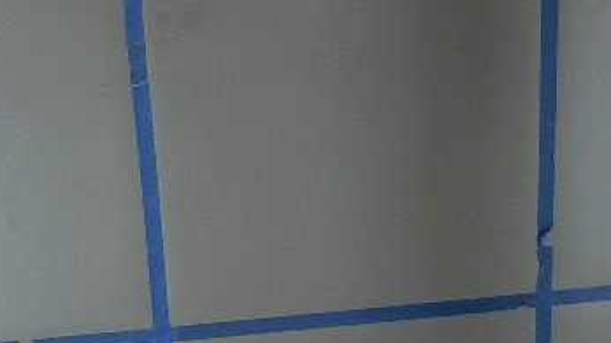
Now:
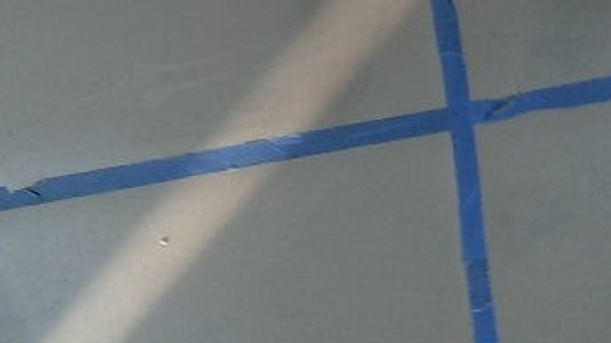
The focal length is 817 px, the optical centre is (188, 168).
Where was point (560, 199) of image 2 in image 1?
[202, 5]
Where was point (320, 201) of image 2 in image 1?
out of view
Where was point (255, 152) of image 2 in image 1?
out of view
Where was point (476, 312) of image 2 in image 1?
[136, 87]
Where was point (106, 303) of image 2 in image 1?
out of view
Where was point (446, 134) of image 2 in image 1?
out of view
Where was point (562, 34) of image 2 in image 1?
out of view
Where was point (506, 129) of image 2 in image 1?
out of view
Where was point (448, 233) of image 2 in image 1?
[116, 22]
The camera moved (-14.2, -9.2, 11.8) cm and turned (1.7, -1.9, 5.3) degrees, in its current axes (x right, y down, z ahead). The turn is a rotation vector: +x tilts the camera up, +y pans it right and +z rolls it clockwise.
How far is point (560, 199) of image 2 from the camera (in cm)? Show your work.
Same point in image 1: (202, 5)
Lens distortion: small
Without the rotation = (202, 5) rotated by (-1.7, 1.9, -5.3) degrees = (215, 28)
Parallax in x = 215 - 560 = -345 px
Pixels from centre = 215 - 188 = 27 px
Depth = (focal length * move right - pixels from centre * move ahead) / parallax = (817 * (-14.2) - 27 * 11.8) / (-345) = (-11601.4 - 318.6) / (-345) = -11920 / (-345) = 34.6 cm
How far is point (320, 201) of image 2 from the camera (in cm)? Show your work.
Same point in image 1: out of view, so can't triangulate
Estimated depth ≈ 34.1 cm
